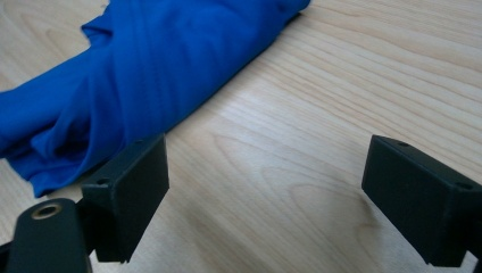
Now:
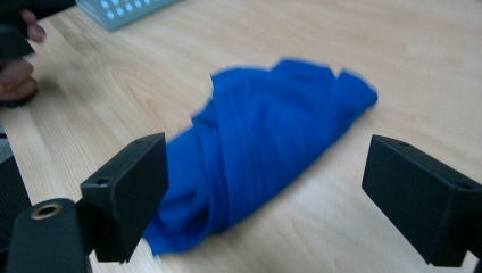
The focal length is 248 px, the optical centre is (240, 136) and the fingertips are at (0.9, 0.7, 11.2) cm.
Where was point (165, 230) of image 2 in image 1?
[42, 161]
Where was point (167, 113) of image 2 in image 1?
[71, 41]
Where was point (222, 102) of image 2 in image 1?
[121, 7]
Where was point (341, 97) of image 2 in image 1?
out of view
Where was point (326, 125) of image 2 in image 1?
[256, 27]
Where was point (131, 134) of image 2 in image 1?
[23, 71]
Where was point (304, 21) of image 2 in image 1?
out of view
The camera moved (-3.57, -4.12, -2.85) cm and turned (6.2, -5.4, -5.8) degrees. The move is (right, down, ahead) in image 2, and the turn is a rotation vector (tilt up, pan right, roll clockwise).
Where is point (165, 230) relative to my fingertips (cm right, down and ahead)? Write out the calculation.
Same point in image 1: (42, 161)
Lens distortion: small
Without the rotation = (42, 161) rotated by (-6.2, 5.4, 5.8) degrees = (73, 168)
Disparity in x = 73 - 165 = -92 px
Pixels from centre = 73 - 240 = -167 px
Depth = (focal length * move right - pixels from centre * move ahead) / disparity = (248 * (-3.57) - (-167) * (-2.85)) / (-92) = (-885.36 - 475.95) / (-92) = -1361.31 / (-92) = 14.8 cm
Right of the camera = (x - centre x) * depth / focal length = (165 - 240) * 14.8 / 248 = -4.5 cm
Down from the camera = (y - centre y) * depth / focal length = (230 - 136) * 14.8 / 248 = 5.6 cm
From the fingertips = (right, down, depth) - fingertips = (-4.5, 5.6, 14.8) - (0.9, 0.7, 11.2) = (-5.4, 4.9, 3.6) cm
Between the fingers? no
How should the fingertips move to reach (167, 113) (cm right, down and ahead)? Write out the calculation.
Same point in image 1: (71, 41)
Lens distortion: small
Without the rotation = (71, 41) rotated by (-6.2, 5.4, 5.8) degrees = (117, 61)
Disparity in y = 61 - 113 = -52 px
Pixels from centre = 61 - 136 = -75 px
Depth = (focal length * move down - pixels from centre * move ahead) / disparity = (248 * (-4.12) - (-75) * (-2.85)) / (-52) = (-1021.76 - 213.75) / (-52) = -1235.51 / (-52) = 23.8 cm
Right of the camera = (x - centre x) * depth / focal length = (167 - 240) * 23.8 / 248 = -7.0 cm
Down from the camera = (y - centre y) * depth / focal length = (113 - 136) * 23.8 / 248 = -2.2 cm
From the fingertips = (right, down, depth) - fingertips = (-7.0, -2.2, 23.8) - (0.9, 0.7, 11.2) = (-7.9, -2.9, 12.6) cm
Between the fingers? no
